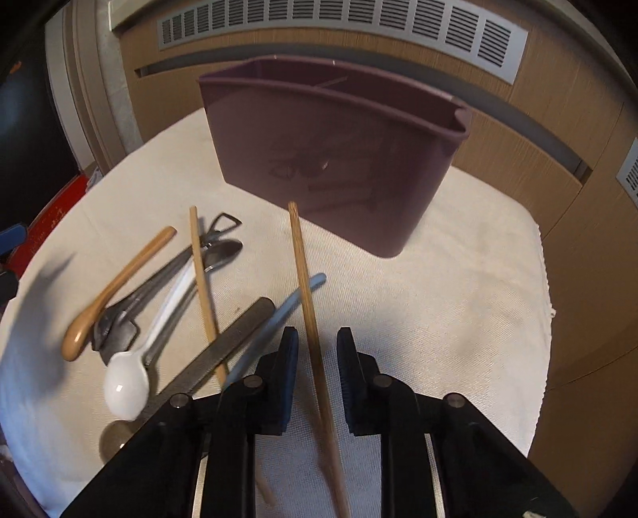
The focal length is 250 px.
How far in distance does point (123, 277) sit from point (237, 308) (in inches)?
4.01

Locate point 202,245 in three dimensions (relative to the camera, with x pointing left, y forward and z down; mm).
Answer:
(85, 167, -18)

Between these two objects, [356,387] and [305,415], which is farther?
[305,415]

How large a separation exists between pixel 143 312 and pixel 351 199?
15.9 cm

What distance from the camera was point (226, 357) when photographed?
0.395 ft

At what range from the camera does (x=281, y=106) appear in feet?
0.375

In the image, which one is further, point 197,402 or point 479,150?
point 479,150

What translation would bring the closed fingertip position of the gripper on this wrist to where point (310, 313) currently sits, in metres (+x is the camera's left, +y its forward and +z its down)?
(0.005, 0.012, -0.011)

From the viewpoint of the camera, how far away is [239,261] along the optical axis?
0.165m

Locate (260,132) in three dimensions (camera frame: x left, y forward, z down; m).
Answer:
(0.037, 0.139, -0.089)

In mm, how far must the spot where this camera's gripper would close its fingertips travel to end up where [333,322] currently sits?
18

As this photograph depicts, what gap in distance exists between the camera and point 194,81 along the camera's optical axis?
31.2cm

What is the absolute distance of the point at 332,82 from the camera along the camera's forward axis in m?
0.150

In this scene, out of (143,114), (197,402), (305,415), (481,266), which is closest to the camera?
(197,402)

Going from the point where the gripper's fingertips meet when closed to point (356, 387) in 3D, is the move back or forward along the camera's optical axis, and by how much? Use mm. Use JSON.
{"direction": "back", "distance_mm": 49}

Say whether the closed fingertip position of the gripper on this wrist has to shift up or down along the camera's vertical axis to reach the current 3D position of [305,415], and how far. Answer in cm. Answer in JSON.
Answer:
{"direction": "down", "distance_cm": 4.0}

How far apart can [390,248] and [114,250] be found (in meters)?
0.231

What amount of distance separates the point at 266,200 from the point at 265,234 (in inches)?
1.48

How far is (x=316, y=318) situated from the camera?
146 millimetres

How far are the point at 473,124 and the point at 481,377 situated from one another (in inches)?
10.49

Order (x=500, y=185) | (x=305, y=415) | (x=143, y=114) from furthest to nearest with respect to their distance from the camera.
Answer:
(x=143, y=114) → (x=500, y=185) → (x=305, y=415)

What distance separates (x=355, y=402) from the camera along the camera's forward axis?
0.244ft

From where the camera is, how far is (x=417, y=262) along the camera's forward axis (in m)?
0.173

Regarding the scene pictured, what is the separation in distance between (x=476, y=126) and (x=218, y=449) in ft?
1.122

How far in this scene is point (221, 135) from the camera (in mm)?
162

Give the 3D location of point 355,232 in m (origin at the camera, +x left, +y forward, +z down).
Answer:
(-0.026, 0.167, -0.026)

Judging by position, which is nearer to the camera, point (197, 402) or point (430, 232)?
point (197, 402)
